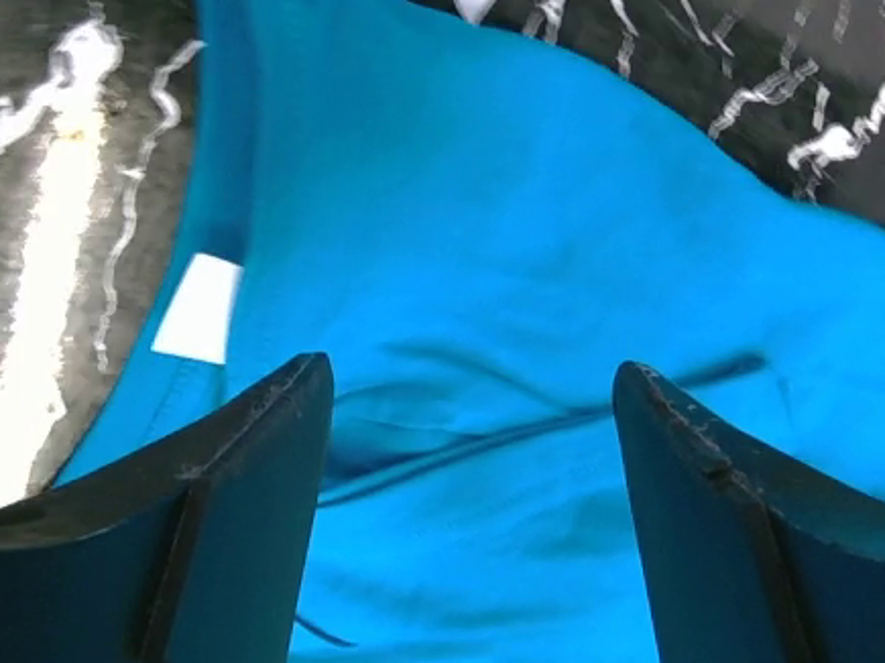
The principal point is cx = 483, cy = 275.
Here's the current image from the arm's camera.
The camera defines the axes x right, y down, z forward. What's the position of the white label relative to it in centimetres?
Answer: (-6.7, 0.7, 19.0)
